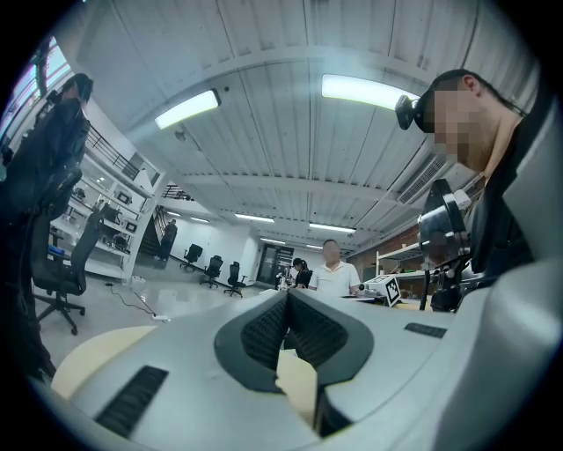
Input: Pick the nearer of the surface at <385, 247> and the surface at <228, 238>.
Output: Closer: the surface at <385, 247>
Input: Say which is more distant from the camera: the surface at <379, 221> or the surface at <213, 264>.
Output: Looks like the surface at <213, 264>.
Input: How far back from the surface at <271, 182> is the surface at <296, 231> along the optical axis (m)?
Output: 2.27 m, approximately.
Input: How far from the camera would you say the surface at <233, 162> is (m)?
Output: 2.34 m from the camera.
